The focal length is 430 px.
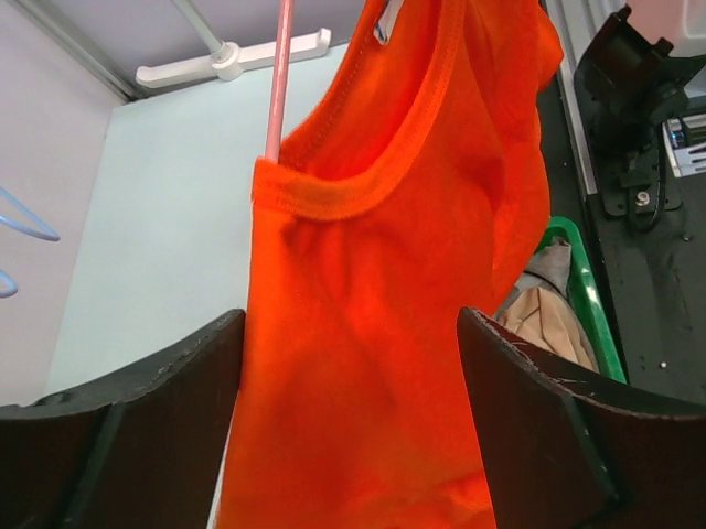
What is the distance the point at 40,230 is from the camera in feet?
2.10

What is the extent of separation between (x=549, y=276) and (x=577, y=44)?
0.33m

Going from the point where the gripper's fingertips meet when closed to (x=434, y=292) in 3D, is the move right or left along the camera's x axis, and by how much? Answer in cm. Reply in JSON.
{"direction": "right", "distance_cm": 3.9}

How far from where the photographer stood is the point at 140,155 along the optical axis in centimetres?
72.4

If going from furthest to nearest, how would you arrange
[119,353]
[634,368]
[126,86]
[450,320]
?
[126,86], [119,353], [634,368], [450,320]

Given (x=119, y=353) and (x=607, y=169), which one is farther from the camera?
(x=119, y=353)

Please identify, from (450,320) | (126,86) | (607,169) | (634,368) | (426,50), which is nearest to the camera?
(426,50)

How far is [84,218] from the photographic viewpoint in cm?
71.4

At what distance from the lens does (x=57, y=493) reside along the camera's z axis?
5.9 centimetres

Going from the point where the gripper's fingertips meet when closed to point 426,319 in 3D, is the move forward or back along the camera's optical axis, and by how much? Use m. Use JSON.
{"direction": "forward", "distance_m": 0.054}

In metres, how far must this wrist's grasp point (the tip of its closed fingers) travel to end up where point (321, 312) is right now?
0.01

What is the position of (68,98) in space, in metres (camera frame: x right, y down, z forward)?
(-0.479, -0.282, 0.710)

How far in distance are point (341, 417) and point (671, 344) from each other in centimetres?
38.0

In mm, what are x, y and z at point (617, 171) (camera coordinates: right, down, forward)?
(279, -104, 458)

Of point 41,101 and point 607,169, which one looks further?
point 41,101

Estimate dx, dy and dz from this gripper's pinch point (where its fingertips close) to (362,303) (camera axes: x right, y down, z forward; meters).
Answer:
(0.004, -0.003, 0.025)

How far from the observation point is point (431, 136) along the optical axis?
0.620 ft

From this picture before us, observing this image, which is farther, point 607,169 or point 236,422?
point 607,169

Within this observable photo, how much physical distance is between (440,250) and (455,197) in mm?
28

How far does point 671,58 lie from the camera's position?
1.087 feet

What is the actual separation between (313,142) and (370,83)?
3.9cm

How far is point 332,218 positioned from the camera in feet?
0.50

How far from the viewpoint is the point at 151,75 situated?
29.69 inches

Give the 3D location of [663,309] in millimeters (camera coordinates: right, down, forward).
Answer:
(294, 40, 409)

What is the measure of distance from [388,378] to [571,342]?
27.1 cm

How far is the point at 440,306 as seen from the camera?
0.21 m

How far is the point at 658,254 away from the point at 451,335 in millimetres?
333
